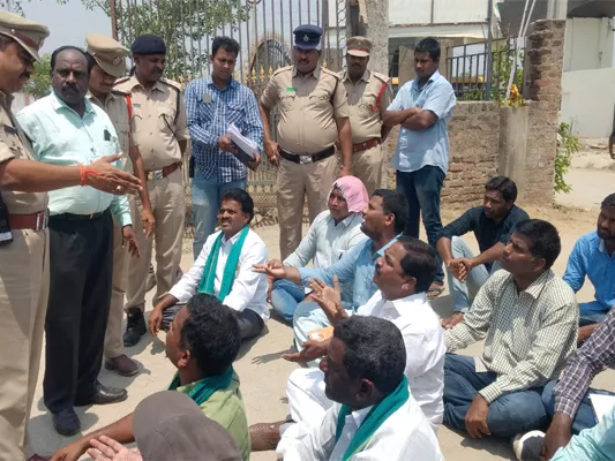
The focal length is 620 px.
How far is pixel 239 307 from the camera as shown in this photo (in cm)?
431

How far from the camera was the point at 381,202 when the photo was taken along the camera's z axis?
395 cm

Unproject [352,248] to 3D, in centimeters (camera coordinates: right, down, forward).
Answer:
(31, 12, 429)

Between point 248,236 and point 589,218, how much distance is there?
6.44 meters

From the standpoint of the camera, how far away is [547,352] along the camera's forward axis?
322cm

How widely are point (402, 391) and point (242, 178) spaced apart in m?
3.48

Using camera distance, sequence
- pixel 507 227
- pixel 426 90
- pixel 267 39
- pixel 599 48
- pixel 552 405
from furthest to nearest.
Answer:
1. pixel 599 48
2. pixel 267 39
3. pixel 426 90
4. pixel 507 227
5. pixel 552 405

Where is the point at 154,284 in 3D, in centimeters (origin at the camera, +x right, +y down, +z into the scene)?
(-145, 51, 580)

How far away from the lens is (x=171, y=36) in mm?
7724

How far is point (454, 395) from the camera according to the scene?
3452 mm

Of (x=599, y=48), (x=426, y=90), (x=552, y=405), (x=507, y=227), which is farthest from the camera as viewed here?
(x=599, y=48)

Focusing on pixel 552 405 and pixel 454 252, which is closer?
pixel 552 405

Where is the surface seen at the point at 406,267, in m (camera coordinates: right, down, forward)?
(0.49, 0.18, 3.04)

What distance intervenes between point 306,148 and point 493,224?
5.59ft

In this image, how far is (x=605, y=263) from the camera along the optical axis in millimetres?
4193

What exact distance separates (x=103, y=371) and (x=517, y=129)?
22.6 ft

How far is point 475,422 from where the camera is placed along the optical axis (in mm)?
3236

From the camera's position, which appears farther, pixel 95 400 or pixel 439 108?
pixel 439 108

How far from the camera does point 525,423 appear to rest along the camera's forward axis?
318 cm

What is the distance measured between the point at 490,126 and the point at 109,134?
6.63 metres

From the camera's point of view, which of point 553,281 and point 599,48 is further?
point 599,48

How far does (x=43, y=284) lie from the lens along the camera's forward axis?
291cm

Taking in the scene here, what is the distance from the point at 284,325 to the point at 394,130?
3.96 m
